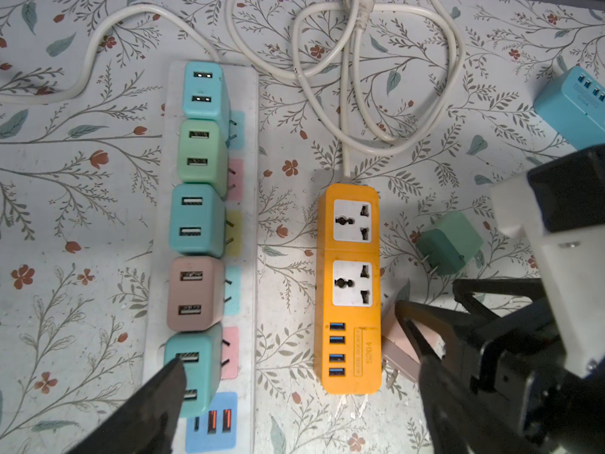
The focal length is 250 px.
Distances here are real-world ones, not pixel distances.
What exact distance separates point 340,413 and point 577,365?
0.557 feet

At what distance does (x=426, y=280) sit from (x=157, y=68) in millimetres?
330

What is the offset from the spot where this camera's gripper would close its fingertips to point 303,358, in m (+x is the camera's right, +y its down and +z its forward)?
(0.001, 0.058, 0.128)

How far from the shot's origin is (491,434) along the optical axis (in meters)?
0.062

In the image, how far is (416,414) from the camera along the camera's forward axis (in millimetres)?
228

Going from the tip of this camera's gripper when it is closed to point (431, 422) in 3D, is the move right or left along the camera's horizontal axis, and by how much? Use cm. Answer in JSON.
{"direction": "right", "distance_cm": 4.4}

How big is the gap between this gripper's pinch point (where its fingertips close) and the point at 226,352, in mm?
113

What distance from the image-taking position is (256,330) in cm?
22.1

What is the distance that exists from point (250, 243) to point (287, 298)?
0.203 feet

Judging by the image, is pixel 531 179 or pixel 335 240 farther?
pixel 335 240

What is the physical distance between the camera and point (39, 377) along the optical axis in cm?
19.1

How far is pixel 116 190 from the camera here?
8.81 inches

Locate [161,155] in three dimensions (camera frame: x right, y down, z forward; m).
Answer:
(-0.118, -0.056, 0.212)

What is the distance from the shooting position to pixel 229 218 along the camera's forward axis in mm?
205

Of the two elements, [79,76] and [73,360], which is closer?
[73,360]

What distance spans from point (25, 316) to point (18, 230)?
0.066m

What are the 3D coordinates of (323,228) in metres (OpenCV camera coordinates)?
(0.018, 0.002, 0.222)

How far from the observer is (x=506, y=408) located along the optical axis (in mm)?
120

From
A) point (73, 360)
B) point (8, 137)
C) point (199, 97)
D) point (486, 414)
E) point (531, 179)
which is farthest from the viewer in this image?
point (8, 137)

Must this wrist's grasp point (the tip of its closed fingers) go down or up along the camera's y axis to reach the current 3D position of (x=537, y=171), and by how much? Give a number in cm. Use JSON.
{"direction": "up", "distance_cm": 7.3}

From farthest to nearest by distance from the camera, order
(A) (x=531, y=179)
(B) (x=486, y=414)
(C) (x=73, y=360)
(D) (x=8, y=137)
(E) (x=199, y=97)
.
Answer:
1. (D) (x=8, y=137)
2. (C) (x=73, y=360)
3. (E) (x=199, y=97)
4. (A) (x=531, y=179)
5. (B) (x=486, y=414)

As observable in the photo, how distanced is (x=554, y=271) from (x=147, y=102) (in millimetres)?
315

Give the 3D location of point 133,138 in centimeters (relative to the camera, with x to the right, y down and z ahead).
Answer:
(-15.6, -7.6, 23.4)

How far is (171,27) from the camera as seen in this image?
0.260 metres

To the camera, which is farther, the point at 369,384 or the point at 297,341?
the point at 297,341

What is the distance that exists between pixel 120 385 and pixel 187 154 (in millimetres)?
178

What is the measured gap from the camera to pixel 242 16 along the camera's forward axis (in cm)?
27.6
